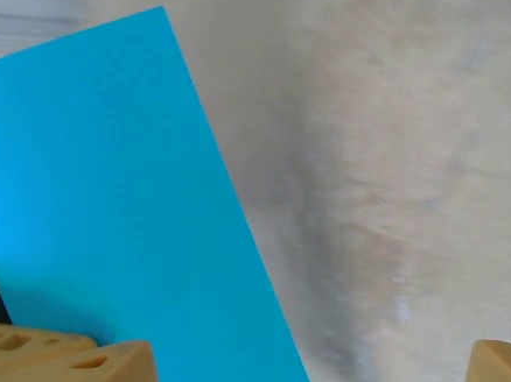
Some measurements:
Does the teal paper near <76, 142> appear on the left or right relative to the tool tip? -> Confirmed: left.
Up or down, going by the wrist camera, to point the end effector at the teal paper near <76, 142>? -> The gripper should go up.
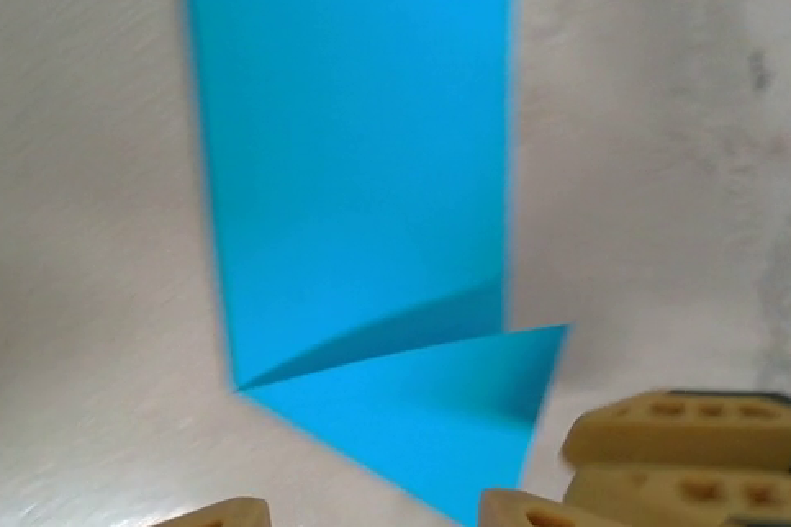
Up or down, going by the wrist camera, to point the end effector at the paper near <349, 22>? -> The gripper should go up.
